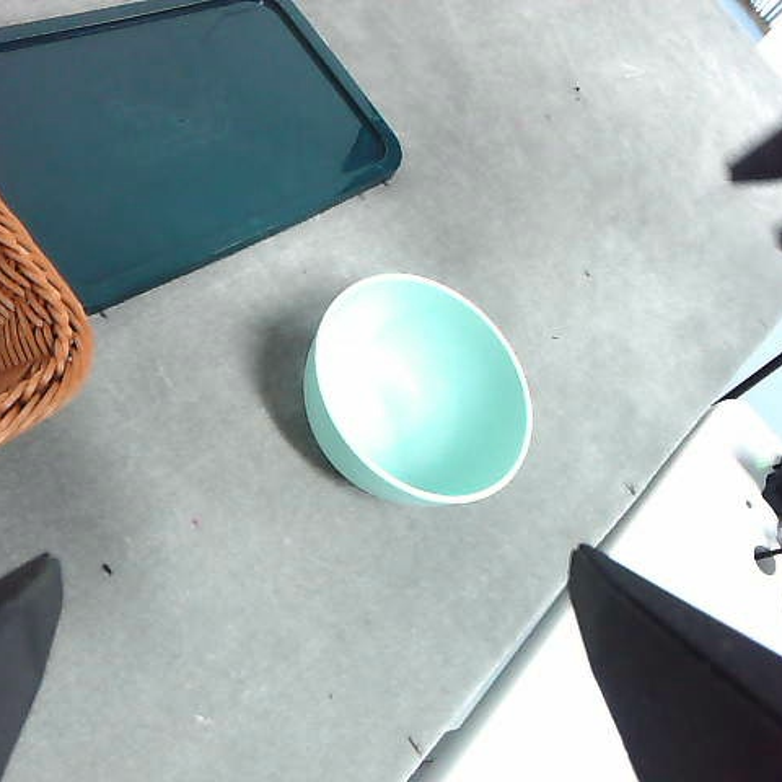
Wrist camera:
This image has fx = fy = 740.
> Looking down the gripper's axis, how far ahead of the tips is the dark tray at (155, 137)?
331 millimetres
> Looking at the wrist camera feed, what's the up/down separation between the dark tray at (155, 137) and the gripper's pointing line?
up: 59 millimetres
